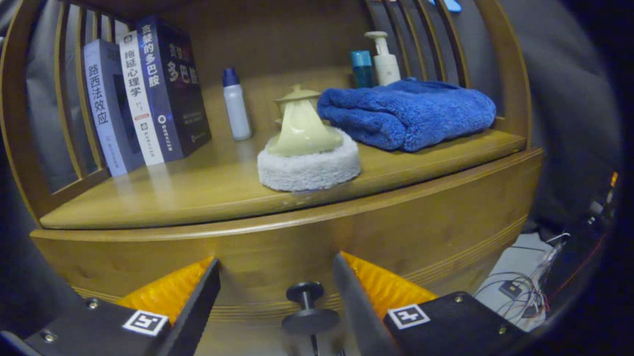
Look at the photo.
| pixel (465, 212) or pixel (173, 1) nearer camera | Pixel (465, 212). |
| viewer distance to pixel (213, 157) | 28.1 cm. |
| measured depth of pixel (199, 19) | 35.2 cm. |
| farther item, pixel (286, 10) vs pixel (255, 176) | Pixel (286, 10). |
